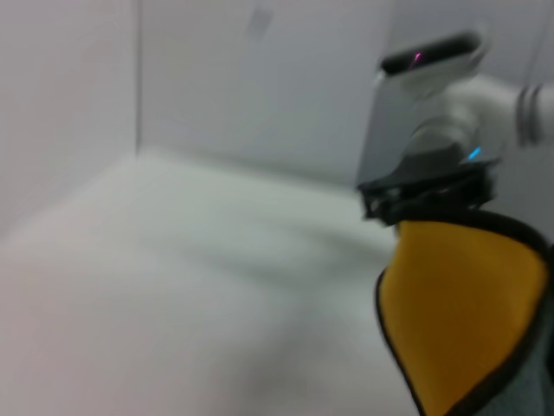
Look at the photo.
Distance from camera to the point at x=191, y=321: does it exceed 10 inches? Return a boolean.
True
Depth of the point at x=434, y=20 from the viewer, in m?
0.781 meters
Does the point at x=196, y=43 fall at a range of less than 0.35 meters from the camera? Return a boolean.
False
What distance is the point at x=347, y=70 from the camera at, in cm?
82.1 centimeters
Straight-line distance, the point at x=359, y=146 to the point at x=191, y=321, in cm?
46.2 centimeters
